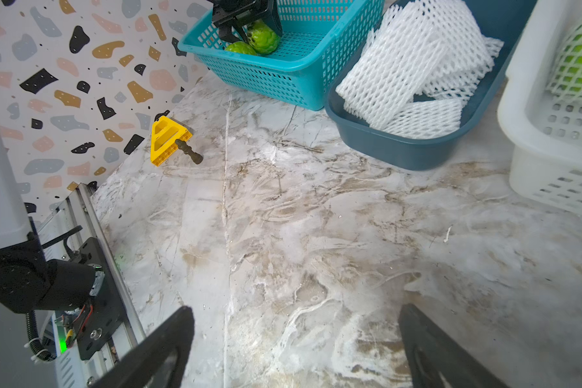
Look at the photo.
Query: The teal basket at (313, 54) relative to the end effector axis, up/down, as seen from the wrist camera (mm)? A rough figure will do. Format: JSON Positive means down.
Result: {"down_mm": -109}
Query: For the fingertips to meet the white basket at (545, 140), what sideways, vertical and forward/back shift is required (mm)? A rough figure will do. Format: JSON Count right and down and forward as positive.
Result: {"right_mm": 147, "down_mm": -56, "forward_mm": 67}
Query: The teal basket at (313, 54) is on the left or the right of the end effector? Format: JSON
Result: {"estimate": "right"}
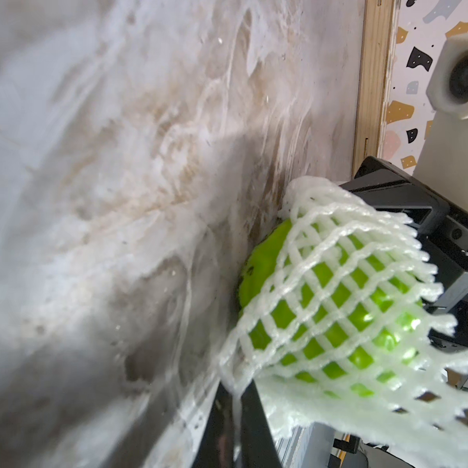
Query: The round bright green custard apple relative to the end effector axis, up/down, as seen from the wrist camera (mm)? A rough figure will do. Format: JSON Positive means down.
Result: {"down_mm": -26}
